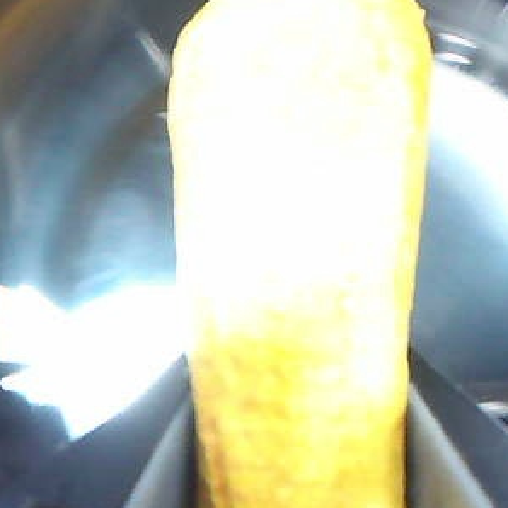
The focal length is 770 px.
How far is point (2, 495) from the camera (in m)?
0.082
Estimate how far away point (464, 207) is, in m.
0.217
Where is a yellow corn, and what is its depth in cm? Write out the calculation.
Position in the image: (300, 198)
Endpoints: (179, 288), (413, 288)
Apparent size = 413 − 179 = 234 px
True size ≈ 3.2 cm
Distance = focal length × true size / apparent size = 770 × 3.2 / 234 = 10.5 cm
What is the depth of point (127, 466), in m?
0.090
